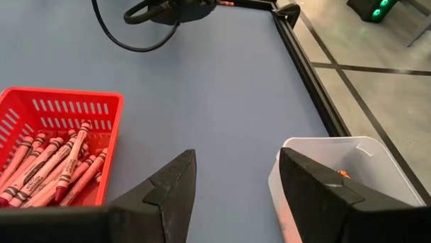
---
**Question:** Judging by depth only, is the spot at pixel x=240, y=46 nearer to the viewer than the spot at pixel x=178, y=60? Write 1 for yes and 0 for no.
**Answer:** 0

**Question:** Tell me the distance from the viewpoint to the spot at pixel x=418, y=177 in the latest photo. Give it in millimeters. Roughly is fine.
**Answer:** 1370 mm.

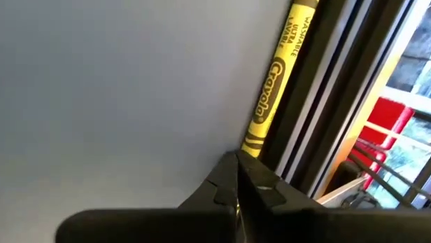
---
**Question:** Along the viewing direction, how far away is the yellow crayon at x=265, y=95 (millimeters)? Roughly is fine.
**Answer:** 100 mm.

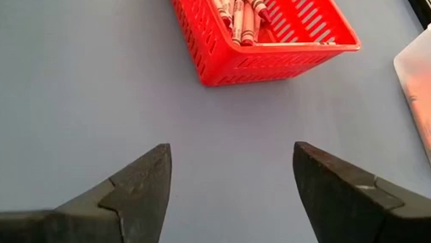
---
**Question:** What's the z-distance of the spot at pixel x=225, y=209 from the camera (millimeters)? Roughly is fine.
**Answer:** 161 mm.

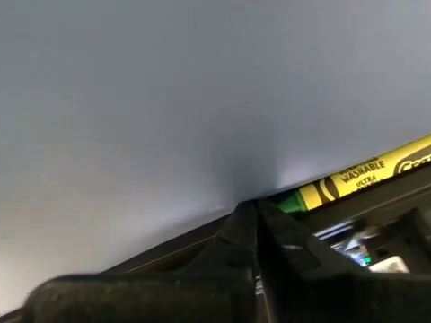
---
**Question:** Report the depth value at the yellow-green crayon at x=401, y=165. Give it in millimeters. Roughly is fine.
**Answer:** 98 mm.

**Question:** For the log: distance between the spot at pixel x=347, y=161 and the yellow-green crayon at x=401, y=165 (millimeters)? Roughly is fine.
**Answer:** 19 mm.

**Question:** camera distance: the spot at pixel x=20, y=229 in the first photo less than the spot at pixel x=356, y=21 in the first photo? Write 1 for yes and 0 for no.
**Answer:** 1

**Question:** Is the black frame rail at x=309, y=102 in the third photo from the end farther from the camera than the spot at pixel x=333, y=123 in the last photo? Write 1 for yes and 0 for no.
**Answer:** 1

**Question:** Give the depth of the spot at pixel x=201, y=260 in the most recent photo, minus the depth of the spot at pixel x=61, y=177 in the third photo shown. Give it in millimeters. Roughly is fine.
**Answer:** -71 mm.

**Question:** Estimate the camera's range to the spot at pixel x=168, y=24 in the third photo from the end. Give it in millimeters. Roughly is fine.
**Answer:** 65 mm.

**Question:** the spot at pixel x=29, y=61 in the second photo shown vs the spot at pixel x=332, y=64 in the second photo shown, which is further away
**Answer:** The spot at pixel x=332, y=64 in the second photo shown.

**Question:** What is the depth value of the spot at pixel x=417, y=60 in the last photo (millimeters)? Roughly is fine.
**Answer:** 68 mm.

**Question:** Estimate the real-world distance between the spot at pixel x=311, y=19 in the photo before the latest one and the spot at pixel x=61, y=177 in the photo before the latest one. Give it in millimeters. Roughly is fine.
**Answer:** 201 mm.

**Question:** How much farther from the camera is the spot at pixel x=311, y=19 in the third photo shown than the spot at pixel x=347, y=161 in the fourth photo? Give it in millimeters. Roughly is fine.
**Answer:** 115 mm.

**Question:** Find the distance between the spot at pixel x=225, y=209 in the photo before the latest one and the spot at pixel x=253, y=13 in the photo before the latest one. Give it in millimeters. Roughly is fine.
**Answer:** 149 mm.

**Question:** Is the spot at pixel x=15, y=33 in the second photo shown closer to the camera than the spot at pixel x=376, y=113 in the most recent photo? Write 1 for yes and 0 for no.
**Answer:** 1

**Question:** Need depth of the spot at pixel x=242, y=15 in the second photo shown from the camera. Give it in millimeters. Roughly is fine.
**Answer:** 78 mm.

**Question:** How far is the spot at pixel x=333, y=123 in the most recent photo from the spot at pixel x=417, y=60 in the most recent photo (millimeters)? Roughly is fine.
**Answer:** 24 mm.

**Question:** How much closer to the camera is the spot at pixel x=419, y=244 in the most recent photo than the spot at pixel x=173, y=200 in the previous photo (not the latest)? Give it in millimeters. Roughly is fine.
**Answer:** 63 mm.

